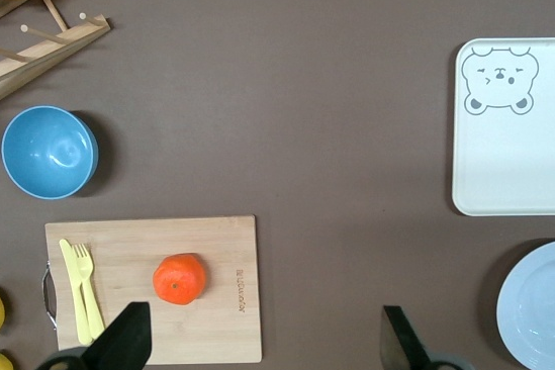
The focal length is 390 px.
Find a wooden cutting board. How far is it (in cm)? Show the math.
Position in the image: (217, 329)
Opposite edges: (56, 295), (257, 288)
Span in the image = sqrt((257 - 56)**2 + (295 - 288)**2) = 201 px
Real span ~ 32.5 cm
Distance = focal length * real span / span in the image = 390 * 32.5 / 201 = 63.1 cm
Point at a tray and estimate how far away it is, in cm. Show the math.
Position in the image: (534, 96)
Opposite edges: (531, 38), (531, 214)
Span in the image = 214 - 38 = 176 px
Real span ~ 26.7 cm
Distance = focal length * real span / span in the image = 390 * 26.7 / 176 = 59.2 cm
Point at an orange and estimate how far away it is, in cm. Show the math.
Position in the image: (179, 276)
Opposite edges: (153, 279), (205, 279)
Span in the image = 205 - 153 = 52 px
Real span ~ 7.4 cm
Distance = focal length * real span / span in the image = 390 * 7.4 / 52 = 55.5 cm
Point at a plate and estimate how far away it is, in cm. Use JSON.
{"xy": [554, 303], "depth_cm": 61.7}
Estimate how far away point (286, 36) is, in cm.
58.9
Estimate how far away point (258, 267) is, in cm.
61.6
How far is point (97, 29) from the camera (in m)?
0.575
